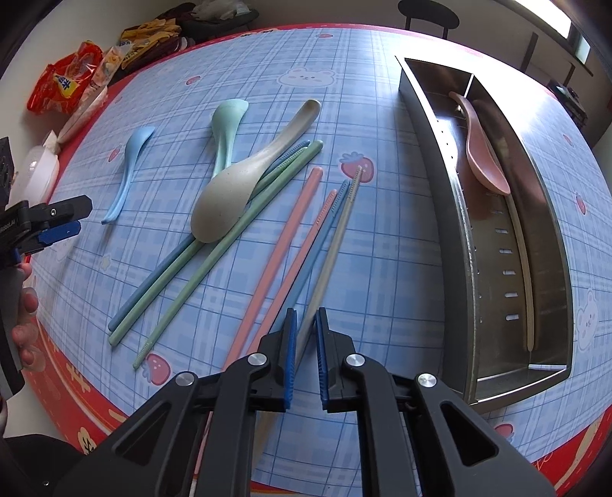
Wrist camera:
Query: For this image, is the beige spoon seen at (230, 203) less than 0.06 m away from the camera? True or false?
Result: False
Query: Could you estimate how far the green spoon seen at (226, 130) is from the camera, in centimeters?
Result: 17.7 cm
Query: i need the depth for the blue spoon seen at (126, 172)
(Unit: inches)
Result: 7.6 in
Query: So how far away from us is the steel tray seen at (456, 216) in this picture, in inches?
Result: 4.0 in
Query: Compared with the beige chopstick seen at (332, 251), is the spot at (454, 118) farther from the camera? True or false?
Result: True
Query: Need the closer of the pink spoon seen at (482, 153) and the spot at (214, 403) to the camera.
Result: The spot at (214, 403)
